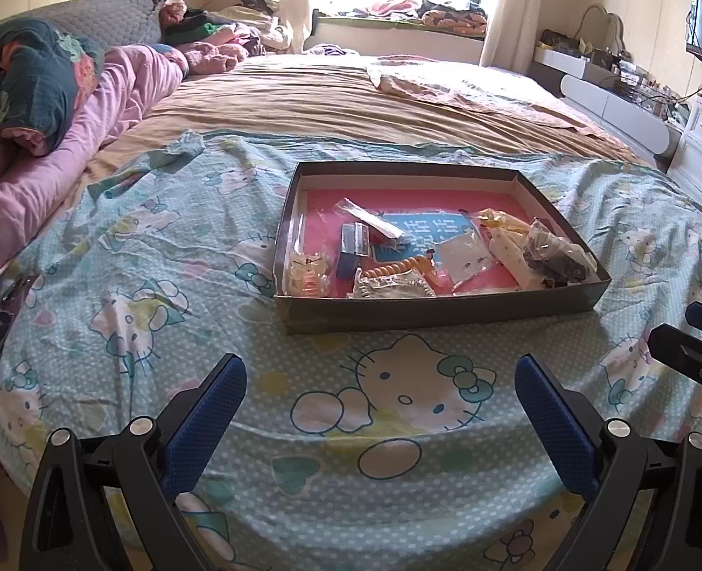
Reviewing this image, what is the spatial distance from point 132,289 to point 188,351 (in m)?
0.105

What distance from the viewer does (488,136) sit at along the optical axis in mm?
596

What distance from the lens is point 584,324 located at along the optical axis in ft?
0.850

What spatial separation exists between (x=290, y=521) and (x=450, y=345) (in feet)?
0.561

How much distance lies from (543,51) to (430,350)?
9.683 ft

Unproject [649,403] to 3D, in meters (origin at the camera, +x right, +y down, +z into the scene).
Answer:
(0.236, 0.101, 0.172)

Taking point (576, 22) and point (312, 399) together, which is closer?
point (312, 399)

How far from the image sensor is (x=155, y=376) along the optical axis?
0.214 metres

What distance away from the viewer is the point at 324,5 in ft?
6.979

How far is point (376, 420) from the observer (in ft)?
0.660

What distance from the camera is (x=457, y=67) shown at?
1.312 metres

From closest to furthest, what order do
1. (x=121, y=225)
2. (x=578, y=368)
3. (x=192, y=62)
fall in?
(x=578, y=368), (x=121, y=225), (x=192, y=62)

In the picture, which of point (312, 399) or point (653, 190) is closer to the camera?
point (312, 399)

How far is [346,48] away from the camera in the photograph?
2.289 metres

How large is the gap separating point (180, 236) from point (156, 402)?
0.208 meters

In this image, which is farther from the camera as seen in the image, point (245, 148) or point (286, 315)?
point (245, 148)

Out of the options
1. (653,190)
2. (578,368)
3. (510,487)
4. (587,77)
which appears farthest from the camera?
(587,77)

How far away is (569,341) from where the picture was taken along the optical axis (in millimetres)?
244

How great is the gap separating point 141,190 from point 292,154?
0.248 m

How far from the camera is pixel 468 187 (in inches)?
16.41

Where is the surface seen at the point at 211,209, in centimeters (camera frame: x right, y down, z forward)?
(-17.5, -9.2, 38.1)

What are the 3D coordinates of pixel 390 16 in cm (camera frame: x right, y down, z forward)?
(29.4, -234.0, 219.0)

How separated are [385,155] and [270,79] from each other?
0.801m
